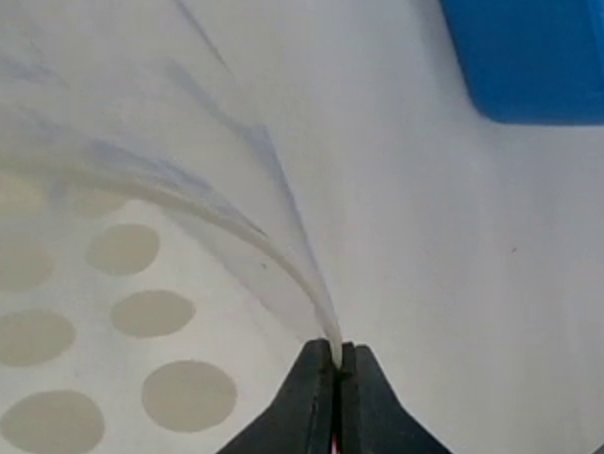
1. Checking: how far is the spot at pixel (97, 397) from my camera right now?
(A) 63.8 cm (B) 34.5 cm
(B)
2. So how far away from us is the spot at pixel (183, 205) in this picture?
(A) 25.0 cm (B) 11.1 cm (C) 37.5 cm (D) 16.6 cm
(C)
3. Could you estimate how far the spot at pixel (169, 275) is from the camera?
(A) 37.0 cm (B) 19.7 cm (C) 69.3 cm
(A)
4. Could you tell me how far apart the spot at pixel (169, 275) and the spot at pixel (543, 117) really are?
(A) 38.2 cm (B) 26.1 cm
(B)
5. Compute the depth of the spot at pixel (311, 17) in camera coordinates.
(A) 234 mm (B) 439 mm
(B)
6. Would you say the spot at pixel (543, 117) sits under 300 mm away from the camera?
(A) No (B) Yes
(A)
